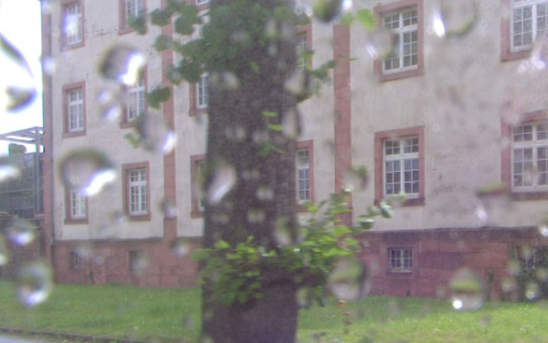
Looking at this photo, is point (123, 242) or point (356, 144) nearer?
point (356, 144)

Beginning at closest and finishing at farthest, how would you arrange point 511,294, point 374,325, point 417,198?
point 374,325 < point 511,294 < point 417,198

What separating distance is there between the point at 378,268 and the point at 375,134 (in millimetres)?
3580

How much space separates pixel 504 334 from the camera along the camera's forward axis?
770cm

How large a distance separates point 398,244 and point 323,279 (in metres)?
13.9

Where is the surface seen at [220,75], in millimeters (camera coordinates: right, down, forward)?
(-238, -430, 3183)

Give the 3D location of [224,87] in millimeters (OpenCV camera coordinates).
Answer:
(-218, -375, 3178)

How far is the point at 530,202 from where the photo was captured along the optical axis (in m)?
14.3

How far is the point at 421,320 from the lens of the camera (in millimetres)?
9643

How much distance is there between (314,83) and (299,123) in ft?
1.00

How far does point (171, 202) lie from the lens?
913 inches

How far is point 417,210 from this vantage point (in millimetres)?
16427

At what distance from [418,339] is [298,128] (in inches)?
216

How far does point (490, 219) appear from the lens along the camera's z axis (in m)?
15.0

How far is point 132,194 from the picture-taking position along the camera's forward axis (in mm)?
25049

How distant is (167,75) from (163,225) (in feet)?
67.7

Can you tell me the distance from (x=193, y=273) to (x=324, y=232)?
19.4 metres

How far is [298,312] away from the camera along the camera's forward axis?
310 centimetres

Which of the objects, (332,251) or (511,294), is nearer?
(332,251)

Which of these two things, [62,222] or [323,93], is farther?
[62,222]

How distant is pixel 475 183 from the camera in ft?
50.4

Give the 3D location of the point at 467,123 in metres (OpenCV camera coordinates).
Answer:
(4.89, -1.23, 15.69)

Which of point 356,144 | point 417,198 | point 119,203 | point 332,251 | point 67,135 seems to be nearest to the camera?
point 332,251
